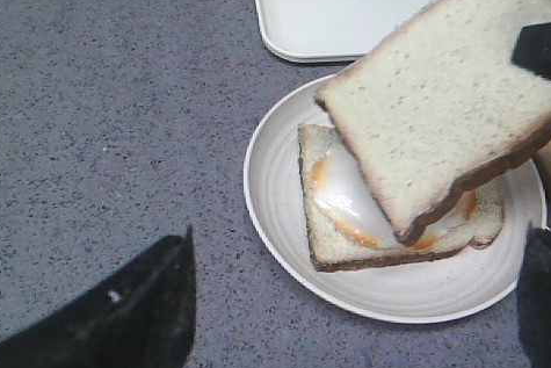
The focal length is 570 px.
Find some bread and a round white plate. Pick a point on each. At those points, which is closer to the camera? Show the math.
Bread: at (435, 112), depth ~ 28.9 cm
Round white plate: at (452, 288), depth ~ 35.0 cm
Depths: 28.9 < 35.0
Closer to the camera: bread
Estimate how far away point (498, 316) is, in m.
0.347
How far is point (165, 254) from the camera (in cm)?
9.2
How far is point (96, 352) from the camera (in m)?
0.073
